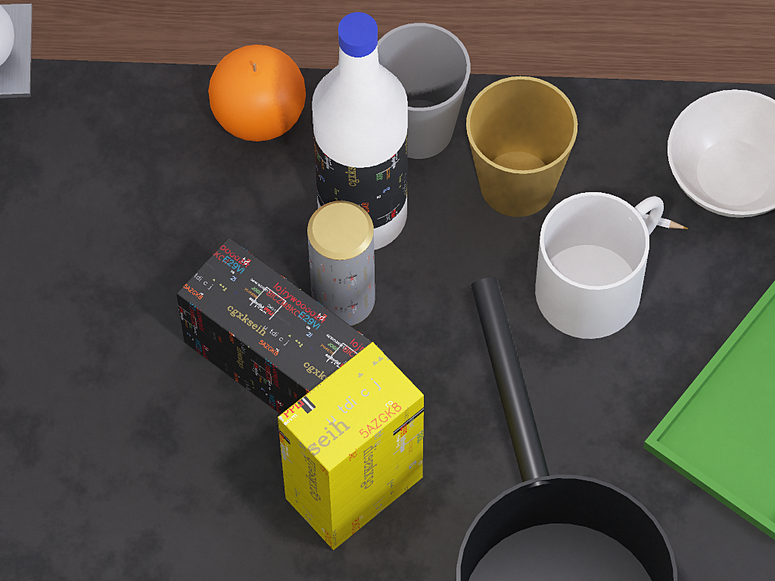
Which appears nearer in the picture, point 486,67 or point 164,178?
point 164,178

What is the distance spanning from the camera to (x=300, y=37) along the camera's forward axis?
11.453ft

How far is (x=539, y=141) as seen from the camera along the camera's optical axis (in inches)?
96.15

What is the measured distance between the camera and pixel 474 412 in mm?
2362

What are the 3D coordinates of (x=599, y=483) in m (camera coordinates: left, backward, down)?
(-0.165, -2.233, 0.150)

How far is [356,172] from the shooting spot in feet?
7.545

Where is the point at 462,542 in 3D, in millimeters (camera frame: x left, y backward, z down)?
(-58, -2212, 194)

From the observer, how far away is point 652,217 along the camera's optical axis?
2.391 m

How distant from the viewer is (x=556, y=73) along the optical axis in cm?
346.7

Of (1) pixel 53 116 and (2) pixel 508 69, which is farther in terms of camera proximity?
(2) pixel 508 69

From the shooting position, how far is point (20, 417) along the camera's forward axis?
236.2 cm

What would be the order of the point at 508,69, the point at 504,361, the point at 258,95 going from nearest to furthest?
1. the point at 504,361
2. the point at 258,95
3. the point at 508,69

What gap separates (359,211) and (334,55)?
1.207 m

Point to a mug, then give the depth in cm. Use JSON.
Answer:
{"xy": [593, 262], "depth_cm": 241.7}

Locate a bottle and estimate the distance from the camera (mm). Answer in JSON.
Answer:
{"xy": [362, 132], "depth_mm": 2251}

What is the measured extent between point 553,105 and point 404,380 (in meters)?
0.325

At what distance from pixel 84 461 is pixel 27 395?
0.077 metres

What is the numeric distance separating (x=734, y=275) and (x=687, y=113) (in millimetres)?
145

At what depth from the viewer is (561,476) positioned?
2235mm
